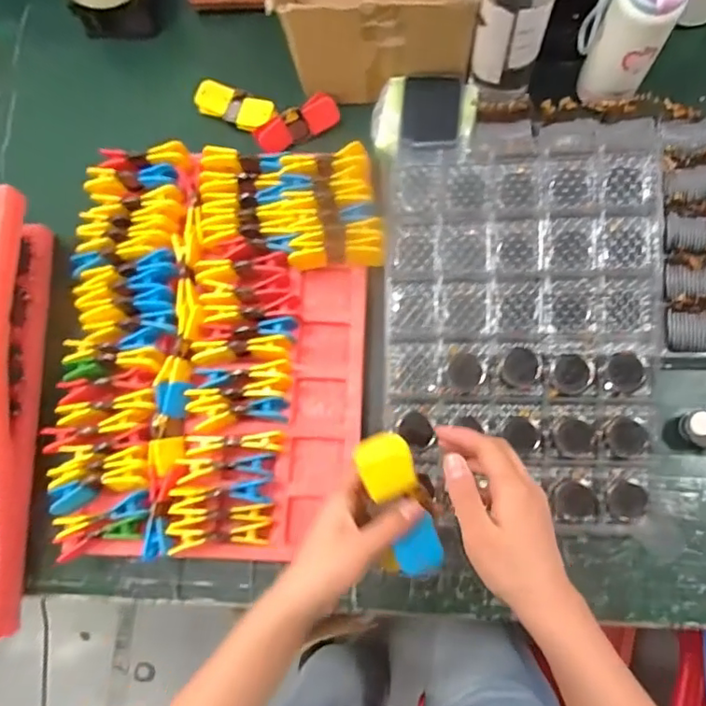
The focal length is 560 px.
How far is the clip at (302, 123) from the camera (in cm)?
72.3
